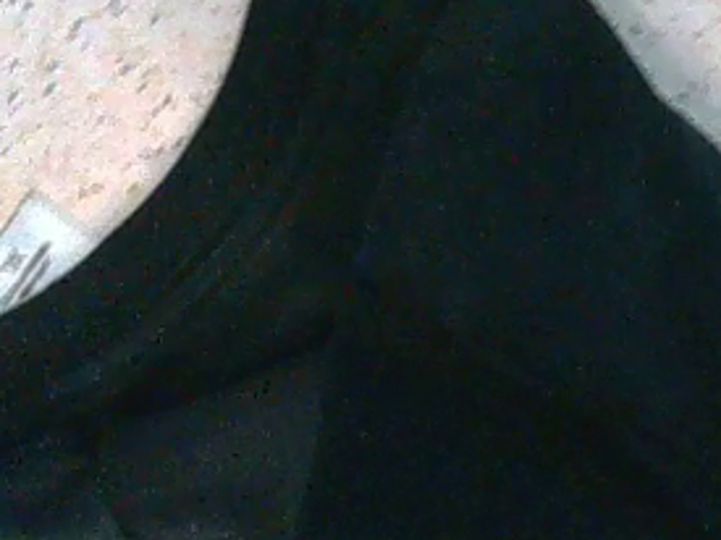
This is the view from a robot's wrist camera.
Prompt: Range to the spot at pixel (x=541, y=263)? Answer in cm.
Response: 23.9 cm.

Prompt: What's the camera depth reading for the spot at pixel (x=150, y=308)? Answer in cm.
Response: Maybe 23.8 cm.

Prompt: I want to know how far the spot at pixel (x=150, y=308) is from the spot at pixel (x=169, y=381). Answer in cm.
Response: Roughly 1.7 cm.

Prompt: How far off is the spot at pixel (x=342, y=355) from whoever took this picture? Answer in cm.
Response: About 23.9 cm from the camera.

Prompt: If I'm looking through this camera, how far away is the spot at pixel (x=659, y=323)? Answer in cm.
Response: I'd say 23.8 cm.

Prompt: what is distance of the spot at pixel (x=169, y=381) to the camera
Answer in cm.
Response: The spot at pixel (x=169, y=381) sits about 23.8 cm away.

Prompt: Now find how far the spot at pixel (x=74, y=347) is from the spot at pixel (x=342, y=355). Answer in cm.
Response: I'd say 5.9 cm.

